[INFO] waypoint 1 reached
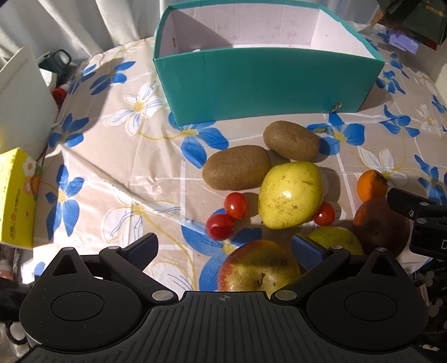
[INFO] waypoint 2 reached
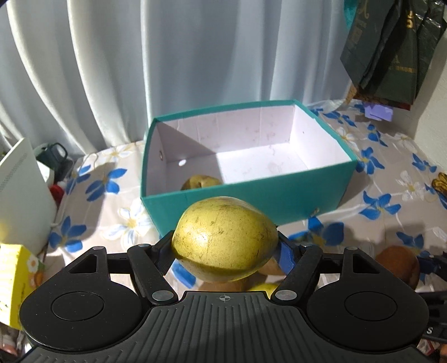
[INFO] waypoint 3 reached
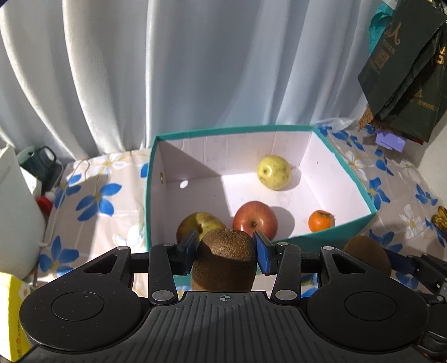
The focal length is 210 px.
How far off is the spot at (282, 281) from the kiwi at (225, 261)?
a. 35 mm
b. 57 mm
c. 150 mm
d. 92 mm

b.

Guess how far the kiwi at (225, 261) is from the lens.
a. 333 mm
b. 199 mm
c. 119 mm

c.

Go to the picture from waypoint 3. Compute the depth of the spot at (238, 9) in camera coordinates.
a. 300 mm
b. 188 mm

a.

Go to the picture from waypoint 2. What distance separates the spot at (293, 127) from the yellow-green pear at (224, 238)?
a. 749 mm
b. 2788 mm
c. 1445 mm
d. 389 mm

d.

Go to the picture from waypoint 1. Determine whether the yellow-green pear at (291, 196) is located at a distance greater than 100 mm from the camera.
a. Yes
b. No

a.

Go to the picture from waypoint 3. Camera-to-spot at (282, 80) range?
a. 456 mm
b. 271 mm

a.

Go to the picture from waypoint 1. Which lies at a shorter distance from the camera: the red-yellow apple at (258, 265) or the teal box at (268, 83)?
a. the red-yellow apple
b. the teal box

a.

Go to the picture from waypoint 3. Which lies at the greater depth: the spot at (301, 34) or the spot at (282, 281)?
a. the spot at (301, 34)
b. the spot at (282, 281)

a.

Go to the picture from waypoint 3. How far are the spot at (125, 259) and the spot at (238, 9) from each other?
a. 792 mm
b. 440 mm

b.

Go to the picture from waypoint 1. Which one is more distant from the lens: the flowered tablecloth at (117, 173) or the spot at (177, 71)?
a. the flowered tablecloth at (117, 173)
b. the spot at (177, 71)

a.

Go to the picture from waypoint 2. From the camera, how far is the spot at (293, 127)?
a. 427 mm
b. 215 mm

a.

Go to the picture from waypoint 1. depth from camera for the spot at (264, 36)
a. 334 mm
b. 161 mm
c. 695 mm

a.

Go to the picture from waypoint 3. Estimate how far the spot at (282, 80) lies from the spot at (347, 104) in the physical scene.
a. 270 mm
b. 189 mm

a.

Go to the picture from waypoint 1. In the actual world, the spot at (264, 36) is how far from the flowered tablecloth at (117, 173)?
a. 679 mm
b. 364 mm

b.

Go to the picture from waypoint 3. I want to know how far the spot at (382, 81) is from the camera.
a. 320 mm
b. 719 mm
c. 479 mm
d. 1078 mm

a.

